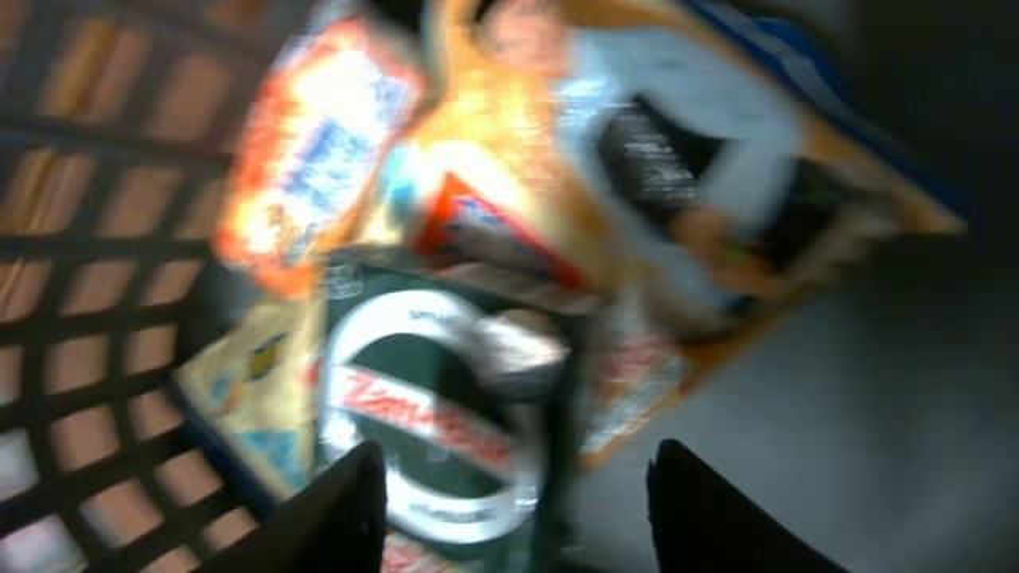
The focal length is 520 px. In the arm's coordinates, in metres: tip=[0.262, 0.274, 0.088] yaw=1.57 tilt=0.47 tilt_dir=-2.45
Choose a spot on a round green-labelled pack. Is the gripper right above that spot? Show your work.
Round green-labelled pack: pixel (438, 420)
Where the gripper would land: (525, 447)
Offset right in the picture ≈ -0.019 m
Offset up in the picture ≈ 0.003 m
Picture right, in the arm's axes = (cos(yaw), sin(yaw)) = (cos(1.57), sin(1.57)) = (0.001, 1.000)
Picture up, in the arm's axes = (-sin(yaw), cos(yaw)) = (-1.000, 0.001)
Move = offset right × picture right + offset up × picture up = -0.019 × (0.001, 1.000) + 0.003 × (-1.000, 0.001) = (-0.003, -0.019) m
New position = tip + move = (0.262, 0.274) + (-0.003, -0.019) = (0.259, 0.255) m
Length of the move = √((-0.003)² + (-0.019)²) = 0.019 m
Lined up (within 0.02 m)? 0.019 < 0.02, so yes
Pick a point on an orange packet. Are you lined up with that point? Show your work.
Orange packet: pixel (320, 145)
Where the gripper would land: (525, 447)
Offset right in the picture ≈ -0.061 m
Offset up in the picture ≈ 0.065 m
Picture right, in the arm's axes = (cos(yaw), sin(yaw)) = (cos(1.57), sin(1.57)) = (0.001, 1.000)
Picture up, in the arm's axes = (-sin(yaw), cos(yaw)) = (-1.000, 0.001)
Move = offset right × picture right + offset up × picture up = -0.061 × (0.001, 1.000) + 0.065 × (-1.000, 0.001) = (-0.065, -0.061) m
New position = tip + move = (0.262, 0.274) + (-0.065, -0.061) = (0.197, 0.213) m
Length of the move = √((-0.065)² + (-0.061)²) = 0.089 m
Lined up (within 0.02 m)? 0.089 ≥ 0.02, so no
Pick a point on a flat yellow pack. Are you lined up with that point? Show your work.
Flat yellow pack: pixel (749, 177)
Where the gripper would land: (525, 447)
Offset right in the picture ≈ 0.041 m
Offset up in the picture ≈ 0.054 m
Picture right, in the arm's axes = (cos(yaw), sin(yaw)) = (cos(1.57), sin(1.57)) = (0.001, 1.000)
Picture up, in the arm's axes = (-sin(yaw), cos(yaw)) = (-1.000, 0.001)
Move = offset right × picture right + offset up × picture up = 0.041 × (0.001, 1.000) + 0.054 × (-1.000, 0.001) = (-0.054, 0.041) m
New position = tip + move = (0.262, 0.274) + (-0.054, 0.041) = (0.208, 0.315) m
Length of the move = √((-0.054)² + 0.041²) = 0.068 m
Lined up (within 0.02 m)? 0.068 ≥ 0.02, so no
